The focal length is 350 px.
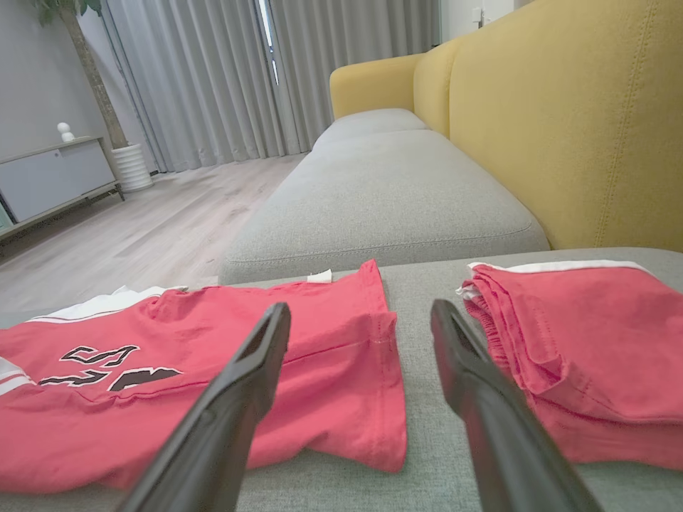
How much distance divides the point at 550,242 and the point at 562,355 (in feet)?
1.55

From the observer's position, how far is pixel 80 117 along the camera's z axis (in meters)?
2.95

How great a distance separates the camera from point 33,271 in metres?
1.72

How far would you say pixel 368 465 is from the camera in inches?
6.70

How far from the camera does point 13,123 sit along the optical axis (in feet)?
7.88

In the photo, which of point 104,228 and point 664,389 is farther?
point 104,228

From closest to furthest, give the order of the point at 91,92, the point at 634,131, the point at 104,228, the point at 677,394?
the point at 677,394 < the point at 634,131 < the point at 104,228 < the point at 91,92

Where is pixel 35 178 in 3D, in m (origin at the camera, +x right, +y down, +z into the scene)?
(-1.826, -0.461, 2.144)

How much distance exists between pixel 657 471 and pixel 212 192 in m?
2.79

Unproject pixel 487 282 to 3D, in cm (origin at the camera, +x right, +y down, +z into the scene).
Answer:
(10.0, 1.8, 23.4)

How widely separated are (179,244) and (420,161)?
1301mm

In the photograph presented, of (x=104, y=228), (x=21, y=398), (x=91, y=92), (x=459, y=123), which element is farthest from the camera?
(x=91, y=92)

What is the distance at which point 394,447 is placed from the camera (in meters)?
0.17

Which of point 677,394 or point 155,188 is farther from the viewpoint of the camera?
point 155,188

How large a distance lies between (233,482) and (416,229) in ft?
1.70

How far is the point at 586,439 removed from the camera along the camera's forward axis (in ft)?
0.51

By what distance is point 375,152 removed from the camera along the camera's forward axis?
3.448 ft

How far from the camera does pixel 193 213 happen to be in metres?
2.20

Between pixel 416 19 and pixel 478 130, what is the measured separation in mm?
2751

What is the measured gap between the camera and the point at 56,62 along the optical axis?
109.69 inches

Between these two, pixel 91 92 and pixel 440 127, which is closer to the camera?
pixel 440 127

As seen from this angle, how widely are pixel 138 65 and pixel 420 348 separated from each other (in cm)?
421.4

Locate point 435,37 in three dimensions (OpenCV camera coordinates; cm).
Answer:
(83.6, -193.3, 318.8)
